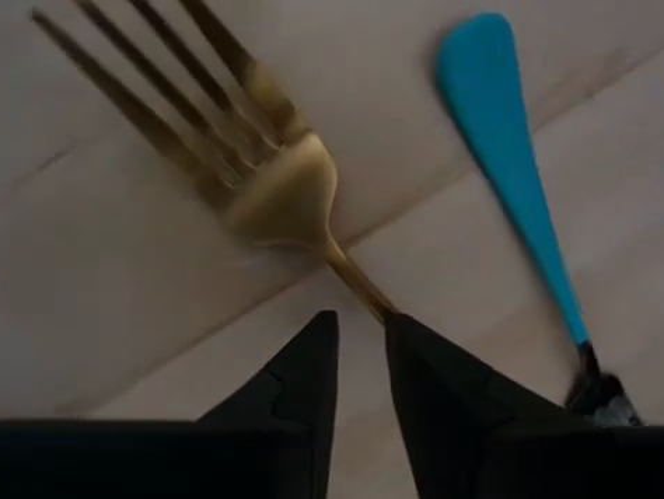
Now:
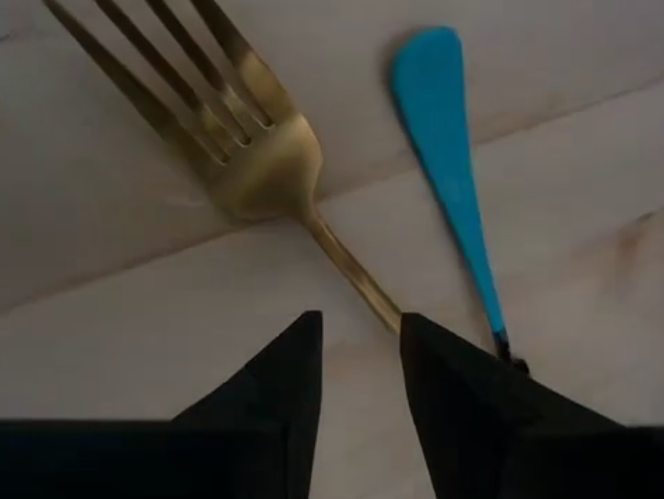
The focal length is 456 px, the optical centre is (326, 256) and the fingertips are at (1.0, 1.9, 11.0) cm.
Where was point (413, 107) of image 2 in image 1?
[466, 102]
